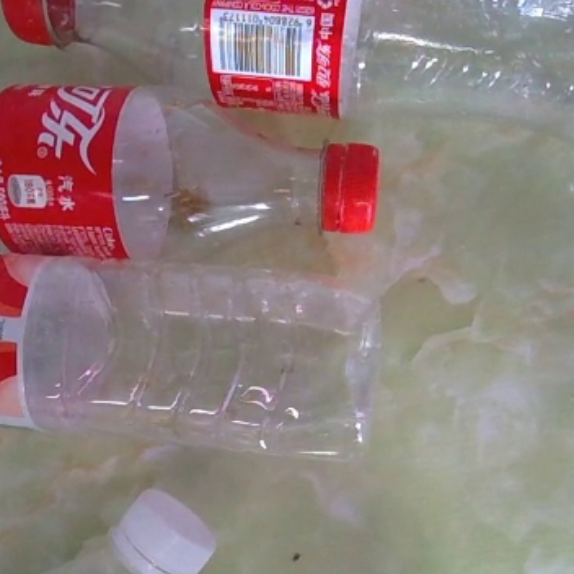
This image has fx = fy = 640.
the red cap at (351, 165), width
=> approximately 1.8 centimeters
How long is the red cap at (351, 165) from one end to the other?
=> approximately 2.9 centimeters
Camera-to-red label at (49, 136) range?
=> approximately 20.1 centimeters
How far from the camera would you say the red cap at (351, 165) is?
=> approximately 20.8 centimeters
